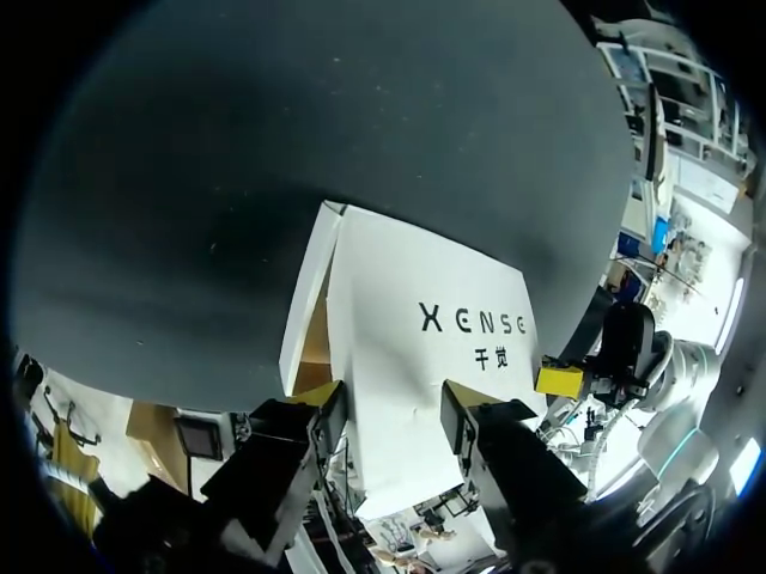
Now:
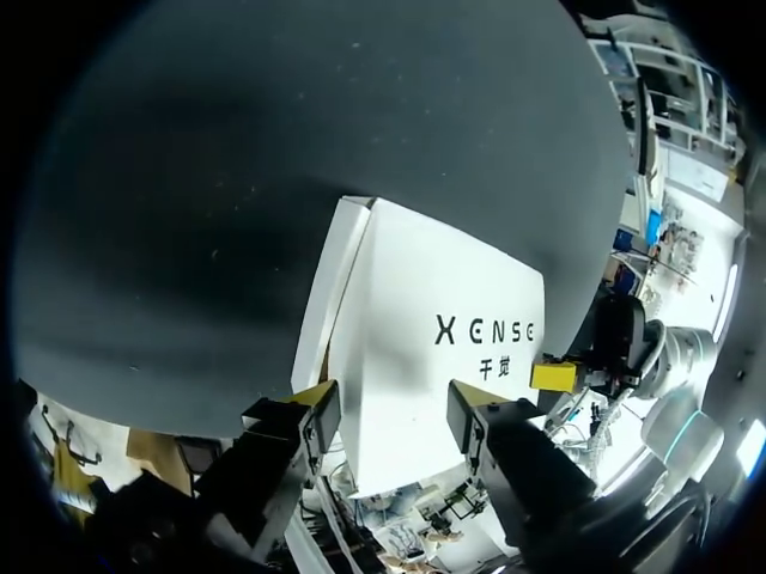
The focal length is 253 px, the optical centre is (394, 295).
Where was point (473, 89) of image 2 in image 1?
[457, 93]
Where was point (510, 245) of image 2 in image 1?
[495, 245]
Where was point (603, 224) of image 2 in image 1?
[602, 226]
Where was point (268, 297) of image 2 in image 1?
[260, 284]
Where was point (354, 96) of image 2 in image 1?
[337, 107]
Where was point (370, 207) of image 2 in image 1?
[342, 214]
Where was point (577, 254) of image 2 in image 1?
[572, 256]
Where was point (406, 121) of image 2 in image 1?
[386, 128]
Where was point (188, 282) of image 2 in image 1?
[192, 270]
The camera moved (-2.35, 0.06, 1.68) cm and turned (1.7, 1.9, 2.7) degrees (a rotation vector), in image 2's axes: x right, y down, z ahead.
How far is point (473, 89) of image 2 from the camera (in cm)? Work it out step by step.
Match in image 1: (457, 93)
Lens distortion: too large to triangulate
Depth ≈ 14.0 cm
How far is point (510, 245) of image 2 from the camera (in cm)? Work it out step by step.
Match in image 1: (495, 245)
Lens distortion: too large to triangulate
Depth ≈ 23.4 cm
